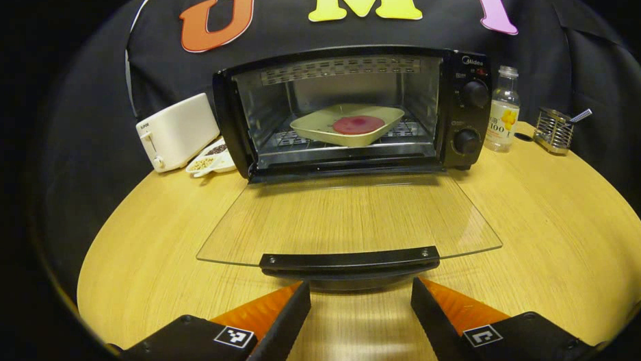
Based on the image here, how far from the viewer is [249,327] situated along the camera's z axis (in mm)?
81

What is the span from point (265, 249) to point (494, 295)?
8.96 inches

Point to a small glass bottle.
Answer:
(501, 110)

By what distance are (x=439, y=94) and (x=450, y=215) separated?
6.19 inches

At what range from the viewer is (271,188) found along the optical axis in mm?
316

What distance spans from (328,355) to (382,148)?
265 millimetres

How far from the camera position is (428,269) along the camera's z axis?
132mm

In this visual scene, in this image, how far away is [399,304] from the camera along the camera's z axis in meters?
0.136

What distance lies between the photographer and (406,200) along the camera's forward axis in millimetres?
239

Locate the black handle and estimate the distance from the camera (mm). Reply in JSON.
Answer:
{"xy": [349, 261], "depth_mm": 144}

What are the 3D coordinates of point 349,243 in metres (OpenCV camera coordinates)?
(0.026, 0.069, 0.203)

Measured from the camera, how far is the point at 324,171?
0.932ft

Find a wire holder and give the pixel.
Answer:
(554,129)

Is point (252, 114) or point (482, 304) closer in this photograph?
point (482, 304)

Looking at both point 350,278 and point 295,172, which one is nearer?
point 350,278

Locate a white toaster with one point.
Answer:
(176, 131)

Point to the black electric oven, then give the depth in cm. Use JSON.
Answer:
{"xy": [351, 110], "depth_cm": 36.1}

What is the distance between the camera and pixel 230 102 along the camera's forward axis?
23.9 cm

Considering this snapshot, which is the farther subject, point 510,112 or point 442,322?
point 510,112

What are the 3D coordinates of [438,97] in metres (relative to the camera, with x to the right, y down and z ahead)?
(0.128, -0.111, 0.207)

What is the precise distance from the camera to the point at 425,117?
0.262 m

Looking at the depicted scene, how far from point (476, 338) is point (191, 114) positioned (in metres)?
0.622
